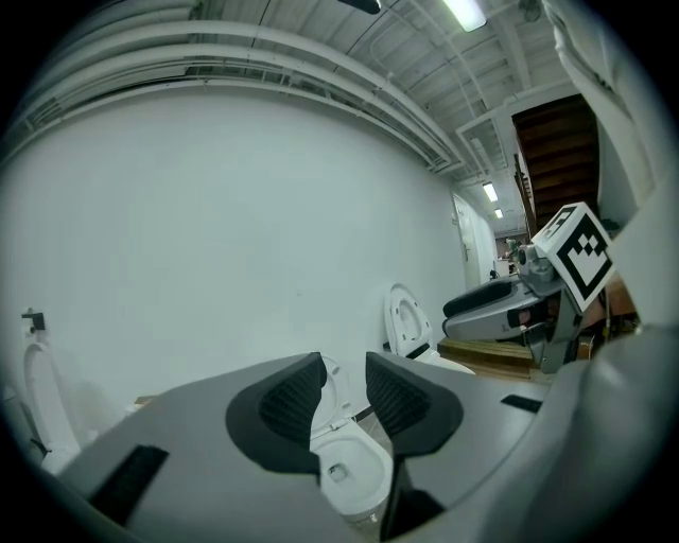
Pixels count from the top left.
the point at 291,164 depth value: 34.4 in
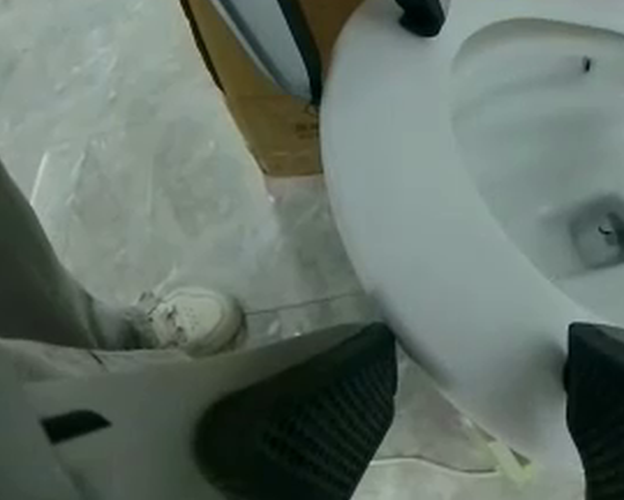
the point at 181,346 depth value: 21.5 in
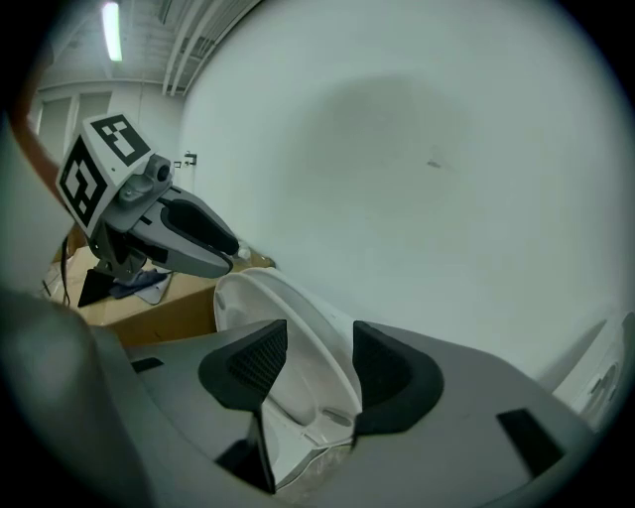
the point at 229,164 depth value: 24.6 in
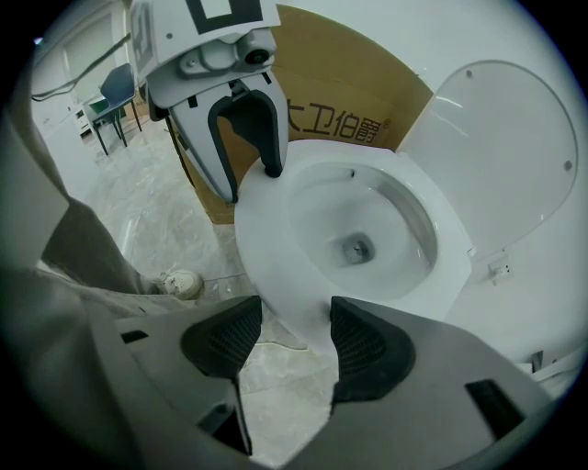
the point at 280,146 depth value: 5.5 in
